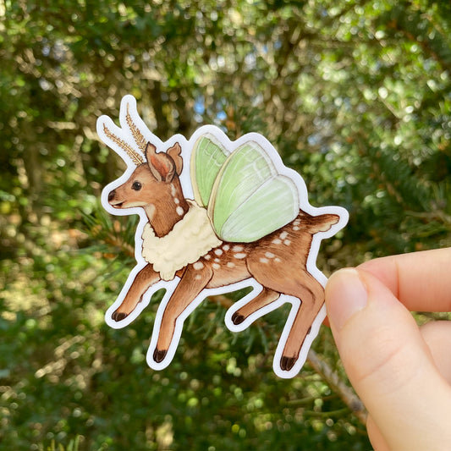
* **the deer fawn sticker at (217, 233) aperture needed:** 6.5 centimetres
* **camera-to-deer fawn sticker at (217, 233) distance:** 17.1 centimetres
